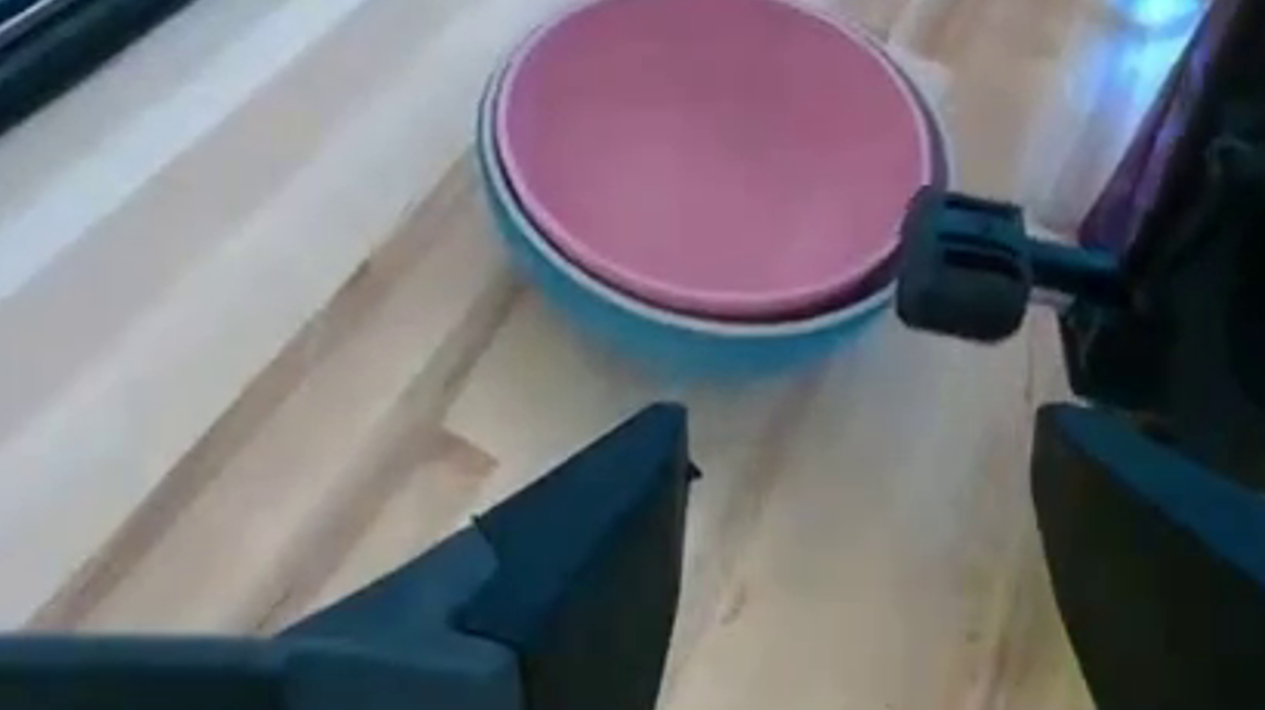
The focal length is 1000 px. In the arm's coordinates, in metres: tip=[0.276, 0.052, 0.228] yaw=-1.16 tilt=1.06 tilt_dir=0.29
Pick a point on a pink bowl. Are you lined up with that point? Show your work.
Pink bowl: pixel (698, 143)
Spot straight below the gripper: below the picture
Gap right in the picture ~ -0.006 m
Gap up in the picture ~ 0.239 m
Picture right, in the arm's axes = (cos(yaw), sin(yaw)) = (cos(-1.16), sin(-1.16)) = (0.399, -0.917)
Picture up, in the arm's axes = (-sin(yaw), cos(yaw)) = (0.917, 0.399)
Move = gap right * picture right + gap up * picture up = -0.006 * (0.399, -0.917) + 0.239 * (0.917, 0.399) = (0.217, 0.101) m
Goal = tip + move = (0.276, 0.052) + (0.217, 0.101) = (0.493, 0.153) m
Length of the move = sqrt(0.217**2 + 0.101**2) = 0.239 m
Lined up (within 0.02 m)? 0.239 >= 0.02, so no
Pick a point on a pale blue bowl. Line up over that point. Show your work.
Pale blue bowl: pixel (658, 319)
Spot straight below the gripper: below the picture
Gap right in the picture ~ -0.015 m
Gap up in the picture ~ 0.138 m
Picture right, in the arm's axes = (cos(yaw), sin(yaw)) = (cos(-1.16), sin(-1.16)) = (0.399, -0.917)
Picture up, in the arm's axes = (-sin(yaw), cos(yaw)) = (0.917, 0.399)
Move = gap right * picture right + gap up * picture up = -0.015 * (0.399, -0.917) + 0.138 * (0.917, 0.399) = (0.121, 0.069) m
Goal = tip + move = (0.276, 0.052) + (0.121, 0.069) = (0.397, 0.121) m
Length of the move = sqrt(0.121**2 + 0.069**2) = 0.139 m
Already lined up (within 0.02 m)? 0.139 >= 0.02, so no
